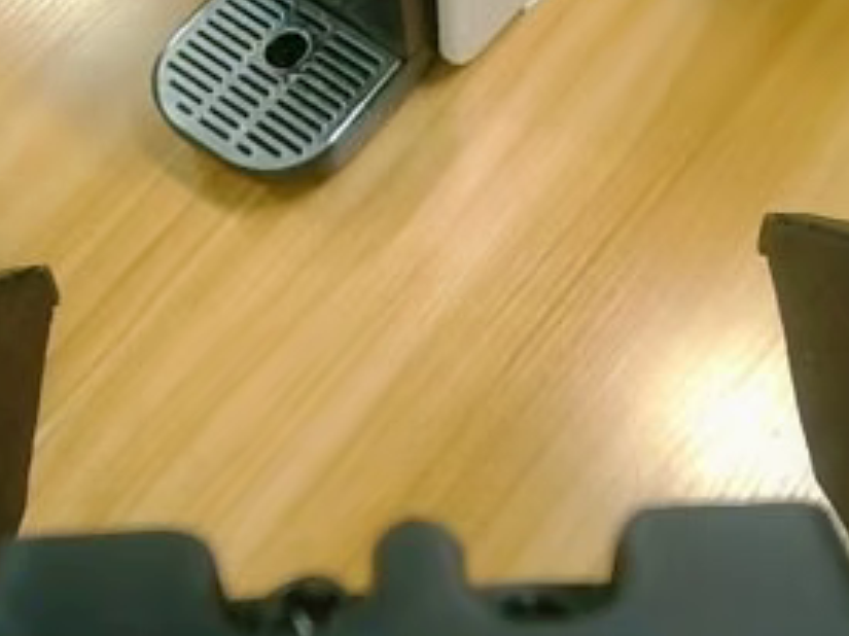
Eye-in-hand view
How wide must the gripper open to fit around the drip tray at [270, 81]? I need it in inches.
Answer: 3.4 in, roughly.
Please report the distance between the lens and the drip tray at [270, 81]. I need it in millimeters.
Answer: I'd estimate 356 mm.
